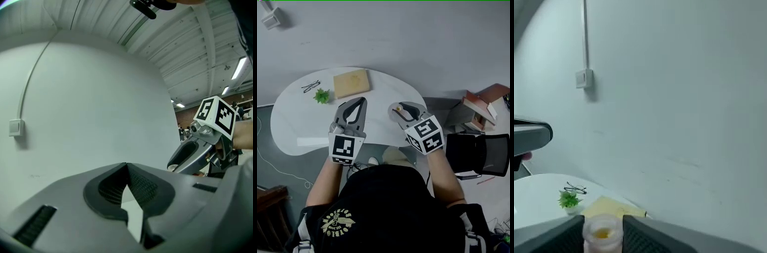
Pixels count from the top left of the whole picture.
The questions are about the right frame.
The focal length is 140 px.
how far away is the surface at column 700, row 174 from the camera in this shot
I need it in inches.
That's 17.6 inches.
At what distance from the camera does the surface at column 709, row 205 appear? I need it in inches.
Around 17.0 inches.
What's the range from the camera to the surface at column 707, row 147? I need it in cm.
I'd say 42.9 centimeters.
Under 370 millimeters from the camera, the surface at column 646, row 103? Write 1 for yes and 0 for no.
0
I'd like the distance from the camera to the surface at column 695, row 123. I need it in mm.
Roughly 442 millimeters.
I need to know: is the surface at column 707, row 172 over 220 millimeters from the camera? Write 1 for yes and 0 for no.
1
